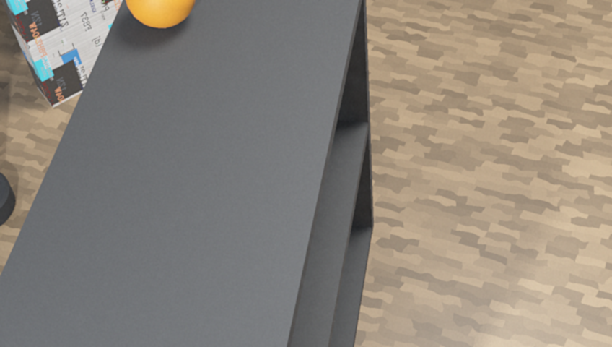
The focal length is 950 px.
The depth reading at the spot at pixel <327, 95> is 0.82 m.
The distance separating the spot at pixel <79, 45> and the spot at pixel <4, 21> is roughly 0.25 m.
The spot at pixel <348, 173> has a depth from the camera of 1.01 m.
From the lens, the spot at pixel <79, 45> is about 1.37 m away.
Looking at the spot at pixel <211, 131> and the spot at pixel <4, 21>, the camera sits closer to the spot at pixel <211, 131>.
